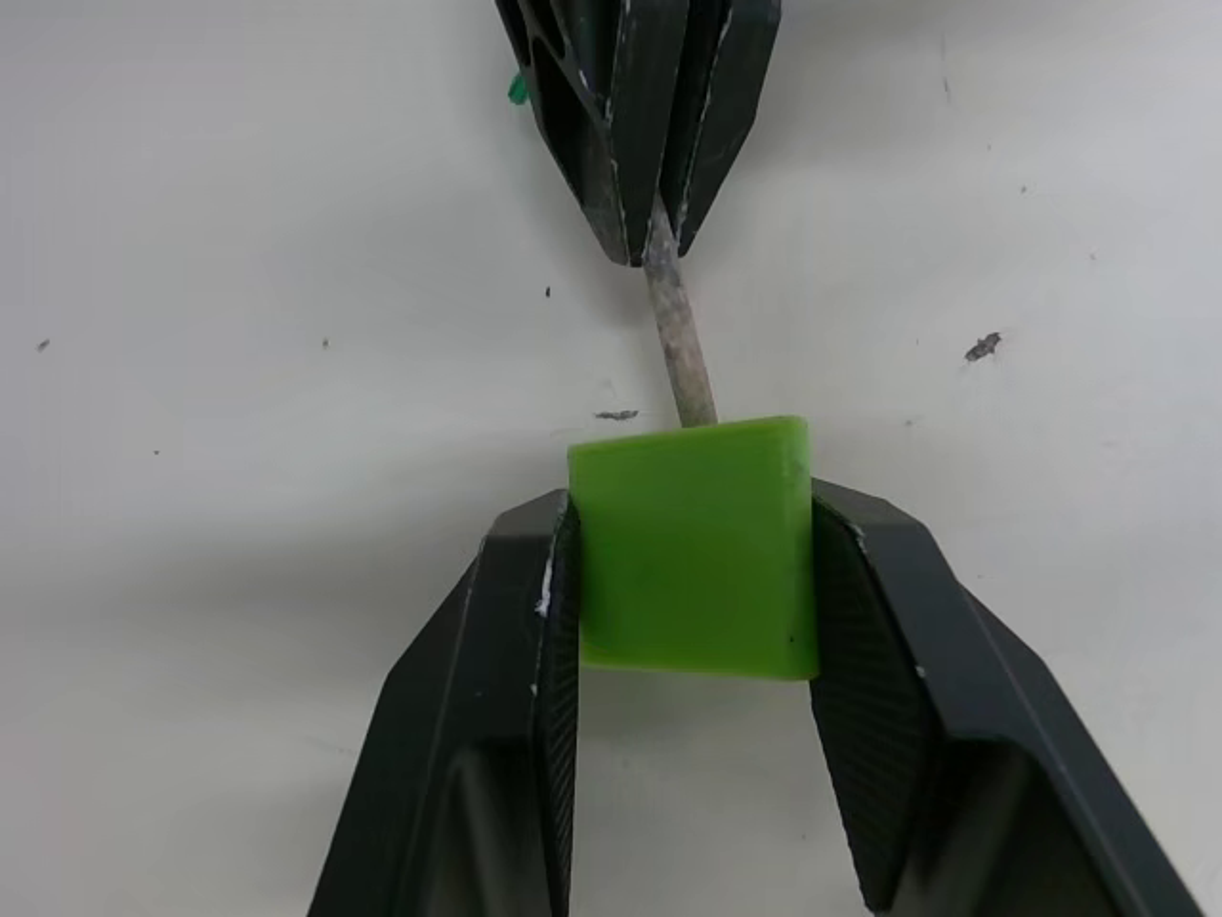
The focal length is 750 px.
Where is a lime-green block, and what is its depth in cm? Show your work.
Location: (694, 516)
Opposite edges: (688, 430), (696, 670)
Size in pixels = √((696 - 688)² + (670 - 430)²) = 240 px
Physical size ≈ 2.7 cm
Distance = focal length · physical size / size in pixels = 750 · 2.7 / 240 = 8.4 cm
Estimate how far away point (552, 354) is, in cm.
11.0
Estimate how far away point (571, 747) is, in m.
0.079
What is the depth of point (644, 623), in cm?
8.7
